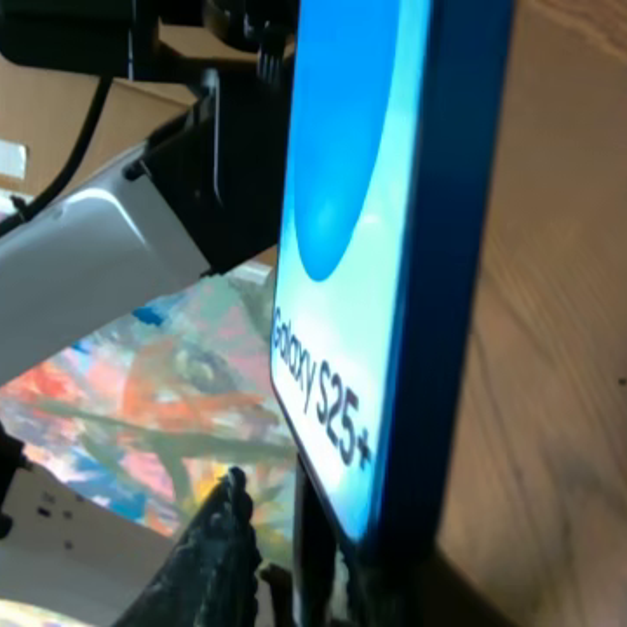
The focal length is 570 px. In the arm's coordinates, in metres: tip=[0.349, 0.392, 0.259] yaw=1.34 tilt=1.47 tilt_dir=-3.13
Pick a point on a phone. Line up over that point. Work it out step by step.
Phone: pixel (410, 241)
Where the gripper would land: right of the image
Gap right in the image ≈ 0.060 m (measured parallel to the ground, though from here the point appears left of the landing spot)
Gap up in the image ≈ -0.009 m
Image right, in the arm's axes = (cos(yaw), sin(yaw)) = (cos(1.34), sin(1.34)) = (0.229, 0.973)
Image up, in the arm's axes = (-sin(yaw), cos(yaw)) = (-0.973, 0.229)
Move = gap right · image right + gap up · image up = 0.060 · (0.229, 0.973) + (-0.009) · (-0.973, 0.229) = (0.022, 0.056) m
New position = tip + move = (0.349, 0.392) + (0.022, 0.056) = (0.371, 0.448) m
Distance to move = √(0.022² + 0.056²) = 0.060 m
Lined up before the move (within 0.02 m)? 0.060 ≥ 0.02, so no
